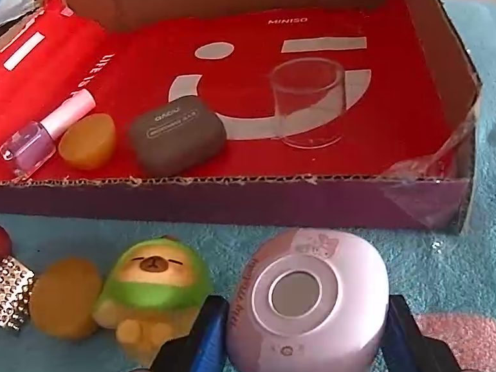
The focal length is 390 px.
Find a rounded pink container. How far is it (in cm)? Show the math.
Pixel: (311, 300)
Edge pixels: (234, 298), (383, 325)
Size in the image = sqrt((383 - 234)^2 + (325 - 298)^2) = 151 px
Actual size: about 4.2 cm
Distance = focal length * actual size / size in the image = 390 * 4.2 / 151 = 10.8 cm
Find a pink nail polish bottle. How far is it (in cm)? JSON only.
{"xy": [29, 149], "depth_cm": 20.6}
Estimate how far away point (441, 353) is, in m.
0.087
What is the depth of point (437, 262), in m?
0.151
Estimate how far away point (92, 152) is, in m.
0.195
